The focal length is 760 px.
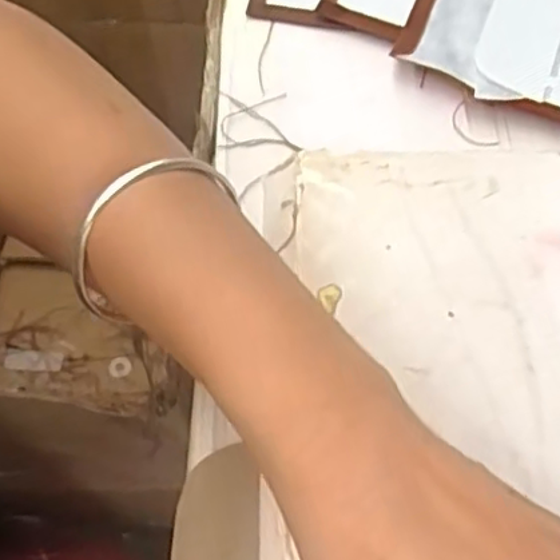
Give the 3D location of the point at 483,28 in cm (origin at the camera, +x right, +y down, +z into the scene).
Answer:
(9.8, -12.1, 35.9)

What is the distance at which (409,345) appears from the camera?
0.885 ft

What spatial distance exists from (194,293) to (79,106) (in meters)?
0.082

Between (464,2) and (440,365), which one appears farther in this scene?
(464,2)

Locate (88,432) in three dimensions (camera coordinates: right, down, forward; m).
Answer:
(-0.089, 0.071, 0.361)

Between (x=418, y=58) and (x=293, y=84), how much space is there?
0.060 metres

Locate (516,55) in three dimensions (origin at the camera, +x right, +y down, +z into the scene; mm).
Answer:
(111, -105, 351)

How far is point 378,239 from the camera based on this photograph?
0.288 metres

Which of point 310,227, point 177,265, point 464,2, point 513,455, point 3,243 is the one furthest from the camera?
point 3,243

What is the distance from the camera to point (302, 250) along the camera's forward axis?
0.938ft

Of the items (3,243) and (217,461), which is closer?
(217,461)

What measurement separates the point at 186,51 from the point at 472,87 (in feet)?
1.124

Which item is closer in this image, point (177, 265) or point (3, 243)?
point (177, 265)

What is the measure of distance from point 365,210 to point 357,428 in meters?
0.117

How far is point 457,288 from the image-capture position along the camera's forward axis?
28.1cm

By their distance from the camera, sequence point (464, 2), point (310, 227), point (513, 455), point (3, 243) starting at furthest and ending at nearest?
1. point (3, 243)
2. point (464, 2)
3. point (310, 227)
4. point (513, 455)

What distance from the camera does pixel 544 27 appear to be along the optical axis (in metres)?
0.356

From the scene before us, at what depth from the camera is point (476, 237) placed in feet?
0.953

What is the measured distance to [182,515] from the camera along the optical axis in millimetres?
263

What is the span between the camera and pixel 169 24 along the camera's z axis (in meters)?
0.609

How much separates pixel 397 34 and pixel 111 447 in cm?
24.5

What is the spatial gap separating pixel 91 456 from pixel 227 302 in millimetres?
212

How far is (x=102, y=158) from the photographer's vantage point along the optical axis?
244 millimetres
